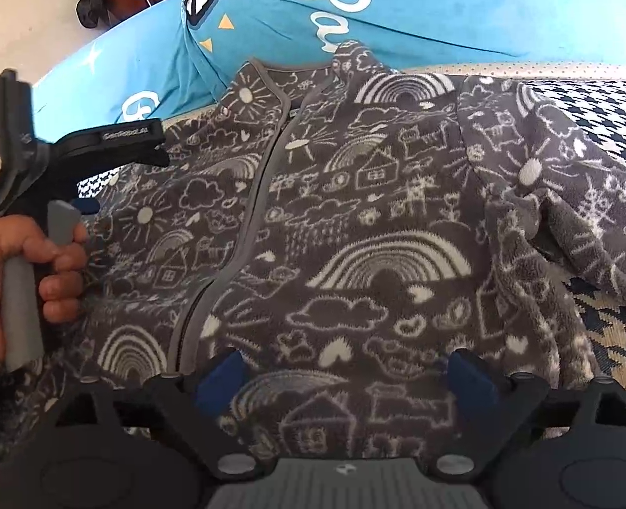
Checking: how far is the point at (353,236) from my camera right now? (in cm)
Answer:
Roughly 21cm
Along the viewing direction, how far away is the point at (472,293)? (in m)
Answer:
Roughly 0.17m
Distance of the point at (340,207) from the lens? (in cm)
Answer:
Roughly 24cm
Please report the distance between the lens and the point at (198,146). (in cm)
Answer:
Roughly 35cm
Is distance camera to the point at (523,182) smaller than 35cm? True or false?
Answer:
True
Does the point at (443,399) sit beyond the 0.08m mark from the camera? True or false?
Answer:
True
